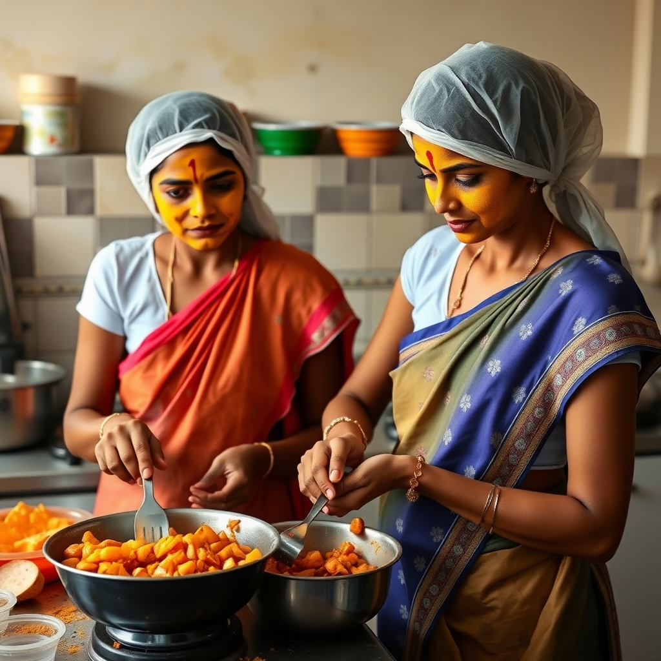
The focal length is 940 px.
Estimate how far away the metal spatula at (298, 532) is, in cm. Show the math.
Edges: (322, 494), (284, 564)
Real size ≈ 11.3 cm
Apparent size = √((322 - 284)² + (564 - 494)²) = 80 px
Distance from the camera = focal length × real size / apparent size = 940 × 11.3 / 80 = 132.8 cm
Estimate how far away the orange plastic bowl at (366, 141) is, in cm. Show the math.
Edges: (337, 138), (399, 137)
Real size ≈ 18.8 cm
Apparent size = √((399 - 337)² + (138 - 137)²) = 62 px
Distance from the camera = focal length × real size / apparent size = 940 × 18.8 / 62 = 285.0 cm
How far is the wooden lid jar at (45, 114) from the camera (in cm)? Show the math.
Edges: (49, 74), (49, 155)
Real size ≈ 22.8 cm
Apparent size = 155 - 74 = 81 px
Distance from the camera = focal length × real size / apparent size = 940 × 22.8 / 81 = 264.6 cm
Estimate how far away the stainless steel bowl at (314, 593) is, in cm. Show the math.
Edges: (249, 606), (401, 547)
Real size ≈ 21.4 cm
Apparent size = √((401 - 249)² + (606 - 547)²) = 163 px
Distance from the camera = focal length × real size / apparent size = 940 × 21.4 / 163 = 123.4 cm
